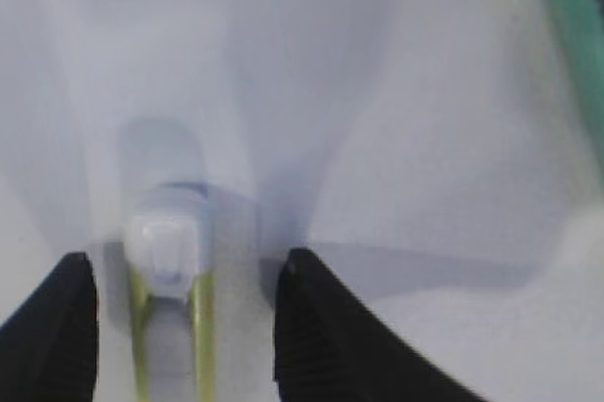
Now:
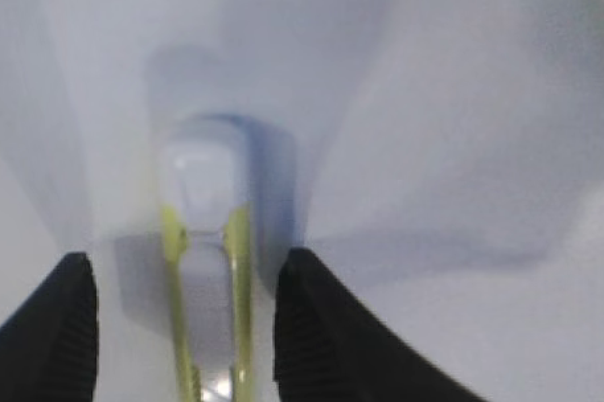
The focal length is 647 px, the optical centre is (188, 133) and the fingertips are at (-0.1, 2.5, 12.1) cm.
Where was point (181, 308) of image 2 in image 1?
[144, 371]
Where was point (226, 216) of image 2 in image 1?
[190, 282]
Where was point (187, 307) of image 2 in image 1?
[150, 369]
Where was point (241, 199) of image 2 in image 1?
[205, 264]
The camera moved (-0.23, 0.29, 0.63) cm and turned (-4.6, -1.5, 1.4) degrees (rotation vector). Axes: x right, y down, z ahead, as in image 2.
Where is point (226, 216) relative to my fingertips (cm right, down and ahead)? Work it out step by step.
Same point in image 1: (190, 282)
Lens distortion: small
Without the rotation = (190, 282) rotated by (4.6, 1.5, -1.4) degrees = (210, 228)
Shift in x = 210 - 226 = -16 px
Pixels from centre = 210 - 188 = 22 px
Depth = (focal length * move right - pixels from centre * move ahead) / shift = (647 * (-0.23) - 22 * 0.63) / (-16) = (-148.81 - 13.86) / (-16) = -162.67 / (-16) = 10.2 cm
Right of the camera = (x - centre x) * depth / focal length = (226 - 188) * 10.2 / 647 = 0.6 cm
Down from the camera = (y - centre y) * depth / focal length = (216 - 133) * 10.2 / 647 = 1.3 cm
From the fingertips = (right, down, depth) - fingertips = (0.6, 1.3, 10.2) - (-0.1, 2.5, 12.1) = (0.7, -1.2, -1.9) cm
Between the fingers? no
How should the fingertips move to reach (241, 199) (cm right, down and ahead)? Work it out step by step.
Same point in image 1: (205, 264)
Lens distortion: small
Without the rotation = (205, 264) rotated by (4.6, 1.5, -1.4) degrees = (224, 210)
Shift in x = 224 - 241 = -17 px
Pixels from centre = 224 - 188 = 36 px
Depth = (focal length * move right - pixels from centre * move ahead) / shift = (647 * (-0.23) - 36 * 0.63) / (-17) = (-148.81 - 22.68) / (-17) = -171.49 / (-17) = 10.1 cm
Right of the camera = (x - centre x) * depth / focal length = (241 - 188) * 10.1 / 647 = 0.8 cm
Down from the camera = (y - centre y) * depth / focal length = (199 - 133) * 10.1 / 647 = 1.0 cm
From the fingertips = (right, down, depth) - fingertips = (0.8, 1.0, 10.1) - (-0.1, 2.5, 12.1) = (0.9, -1.5, -2.0) cm
Between the fingers? no
